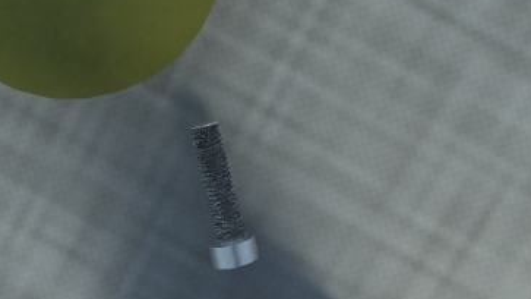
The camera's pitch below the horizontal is 81°.
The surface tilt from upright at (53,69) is 40°.
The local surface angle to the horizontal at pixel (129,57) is 62°.
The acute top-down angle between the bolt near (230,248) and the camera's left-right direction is 77°.
